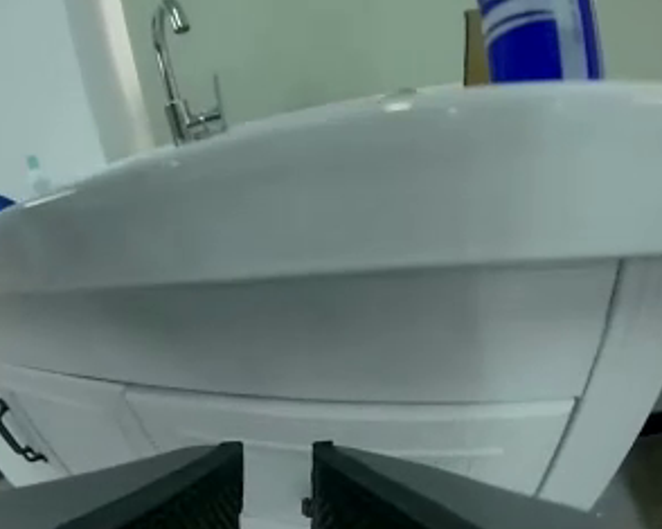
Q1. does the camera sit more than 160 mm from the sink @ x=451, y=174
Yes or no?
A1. no

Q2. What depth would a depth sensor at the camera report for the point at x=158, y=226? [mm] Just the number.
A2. 119

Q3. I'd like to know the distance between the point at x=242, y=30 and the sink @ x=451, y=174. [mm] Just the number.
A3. 789

